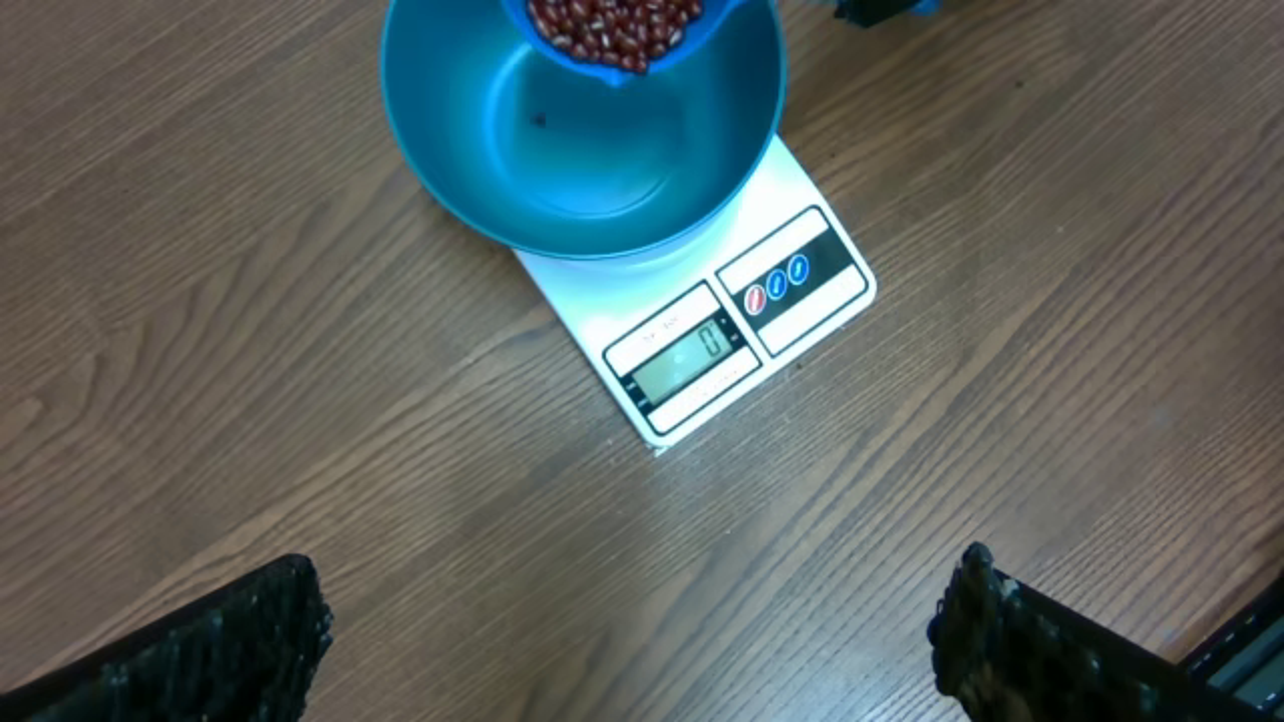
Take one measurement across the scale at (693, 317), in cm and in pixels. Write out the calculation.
Actual size ≈ 15.1 cm
Edges: (587, 355), (820, 195)
Size in the image = sqrt((820 - 587)^2 + (355 - 195)^2) = 283 px
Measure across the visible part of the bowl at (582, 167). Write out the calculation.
Actual size ≈ 15.7 cm
Edges: (394, 129), (775, 129)
Size in the image = 775 - 394 = 381 px
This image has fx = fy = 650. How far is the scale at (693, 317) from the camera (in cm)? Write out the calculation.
Distance from the camera = focal length * actual size / size in the image = 650 * 15.1 / 283 = 34.7 cm
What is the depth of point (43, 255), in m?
0.352
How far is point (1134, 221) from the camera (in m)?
0.378
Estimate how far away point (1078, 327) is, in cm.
37.1
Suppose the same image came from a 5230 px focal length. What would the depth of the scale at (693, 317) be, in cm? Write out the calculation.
Distance from the camera = focal length * actual size / size in the image = 5230 * 15.1 / 283 = 279.1 cm
